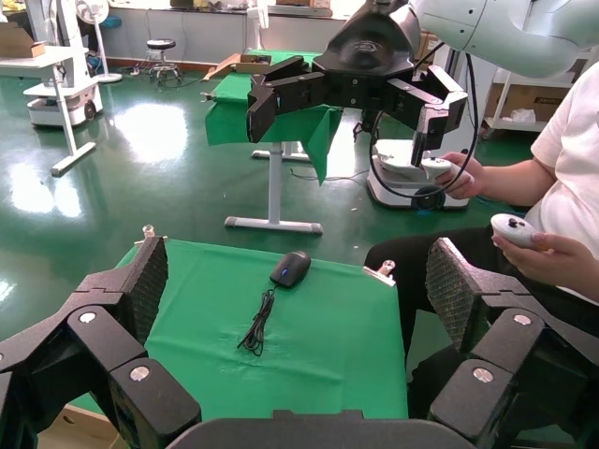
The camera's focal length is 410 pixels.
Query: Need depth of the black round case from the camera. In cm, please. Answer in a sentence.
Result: I can't answer that: there isn't a black round case in the photo.
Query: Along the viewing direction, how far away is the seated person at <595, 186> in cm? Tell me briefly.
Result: Around 69 cm.
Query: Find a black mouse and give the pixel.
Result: <291, 269>
